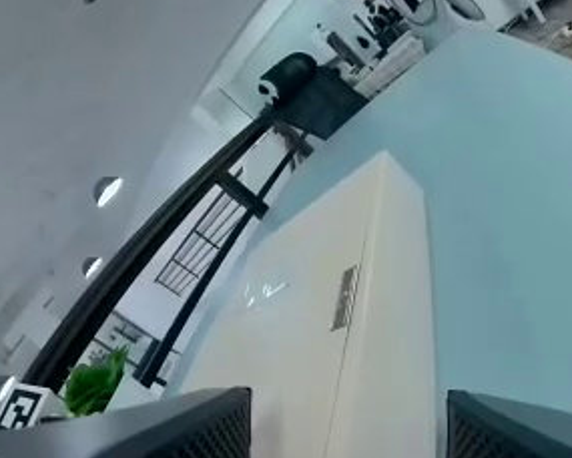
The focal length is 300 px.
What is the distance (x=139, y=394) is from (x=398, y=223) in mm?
410

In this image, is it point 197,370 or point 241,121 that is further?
point 241,121

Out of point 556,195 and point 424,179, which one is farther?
point 424,179

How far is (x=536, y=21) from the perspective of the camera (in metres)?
1.944

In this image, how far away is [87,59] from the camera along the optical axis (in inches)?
135.49

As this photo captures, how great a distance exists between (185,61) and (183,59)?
40mm

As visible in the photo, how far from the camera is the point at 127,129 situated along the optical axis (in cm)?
461.6

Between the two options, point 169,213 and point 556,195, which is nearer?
point 556,195

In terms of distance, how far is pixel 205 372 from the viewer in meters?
0.238

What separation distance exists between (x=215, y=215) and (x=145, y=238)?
5037 mm

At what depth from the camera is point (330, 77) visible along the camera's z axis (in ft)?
4.893

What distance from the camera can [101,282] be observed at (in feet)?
2.303

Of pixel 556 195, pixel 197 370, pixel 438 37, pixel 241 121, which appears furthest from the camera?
pixel 241 121

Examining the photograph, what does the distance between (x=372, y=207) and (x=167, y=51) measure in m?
4.539

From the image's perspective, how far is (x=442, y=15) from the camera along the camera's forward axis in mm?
1536

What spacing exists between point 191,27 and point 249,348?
432.6cm

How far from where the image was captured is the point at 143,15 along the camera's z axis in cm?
342.5

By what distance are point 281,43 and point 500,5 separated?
11.605 feet

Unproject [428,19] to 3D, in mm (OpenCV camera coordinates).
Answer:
(835, -1345, 1570)

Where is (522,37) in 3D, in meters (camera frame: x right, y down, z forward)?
(2.041, -1.808, 1.983)

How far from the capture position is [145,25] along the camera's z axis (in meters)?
3.509

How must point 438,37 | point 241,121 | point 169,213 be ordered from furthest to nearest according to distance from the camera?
point 241,121, point 438,37, point 169,213

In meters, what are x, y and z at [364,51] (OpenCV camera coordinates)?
(1.193, -2.964, 4.542)
